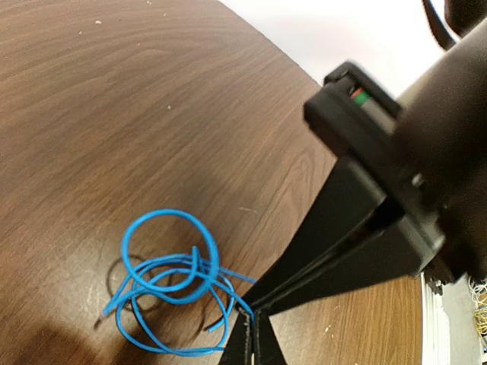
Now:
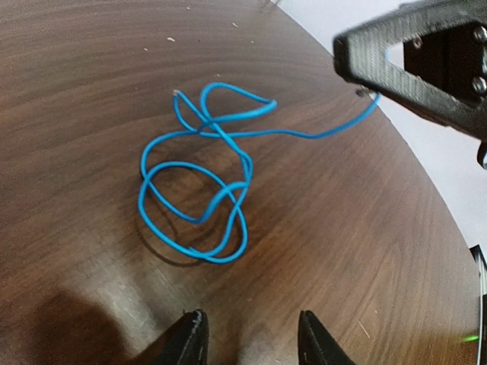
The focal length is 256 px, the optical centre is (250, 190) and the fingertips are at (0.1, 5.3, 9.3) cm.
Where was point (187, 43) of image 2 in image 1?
[111, 23]
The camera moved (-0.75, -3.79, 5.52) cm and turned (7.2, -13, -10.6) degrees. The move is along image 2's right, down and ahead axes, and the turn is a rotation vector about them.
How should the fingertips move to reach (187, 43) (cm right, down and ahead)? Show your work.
Match in image 1: (111, 23)
Lens distortion: too large to triangulate
Estimated depth ≈ 18.9 cm
Right of the camera ≈ -5.3 cm
Down from the camera ≈ -12.4 cm
Offset = (right, down, depth) − fingertips = (-5.3, -12.4, 18.9) − (0.1, 5.3, 9.3) = (-5.4, -17.7, 9.6) cm
If I closed now, would that point be between the fingertips? no
